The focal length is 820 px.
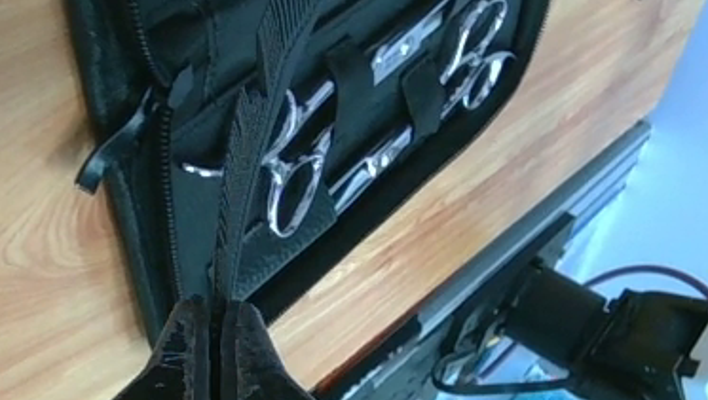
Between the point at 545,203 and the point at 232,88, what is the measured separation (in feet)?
1.503

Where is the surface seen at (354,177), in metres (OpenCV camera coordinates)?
(-0.001, -0.008, 0.286)

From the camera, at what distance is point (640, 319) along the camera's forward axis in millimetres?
597

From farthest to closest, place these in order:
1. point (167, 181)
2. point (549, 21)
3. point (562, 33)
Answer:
point (562, 33) > point (549, 21) > point (167, 181)

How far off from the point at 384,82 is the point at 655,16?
0.422 meters

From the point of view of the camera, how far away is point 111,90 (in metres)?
0.174

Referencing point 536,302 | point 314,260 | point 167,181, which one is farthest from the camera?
point 536,302

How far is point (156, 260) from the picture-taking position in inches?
8.51

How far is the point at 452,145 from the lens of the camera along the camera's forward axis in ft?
1.114

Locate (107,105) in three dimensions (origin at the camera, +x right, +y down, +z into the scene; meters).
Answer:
(-0.055, -0.021, 0.177)

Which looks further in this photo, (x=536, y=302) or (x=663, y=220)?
(x=663, y=220)

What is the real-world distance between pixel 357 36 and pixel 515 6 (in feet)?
0.368

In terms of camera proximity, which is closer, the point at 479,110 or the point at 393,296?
the point at 479,110

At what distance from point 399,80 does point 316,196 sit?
0.051 m

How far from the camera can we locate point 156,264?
0.715 ft

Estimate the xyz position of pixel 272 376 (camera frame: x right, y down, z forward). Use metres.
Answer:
(-0.011, 0.022, 0.104)

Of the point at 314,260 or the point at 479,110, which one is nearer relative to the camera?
the point at 314,260

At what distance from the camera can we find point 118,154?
0.186 metres

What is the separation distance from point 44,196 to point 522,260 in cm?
49.2

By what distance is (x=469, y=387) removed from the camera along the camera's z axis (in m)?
0.651

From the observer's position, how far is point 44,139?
0.174 meters

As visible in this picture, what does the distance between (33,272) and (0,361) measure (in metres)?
0.026

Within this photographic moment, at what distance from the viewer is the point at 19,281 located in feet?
0.621
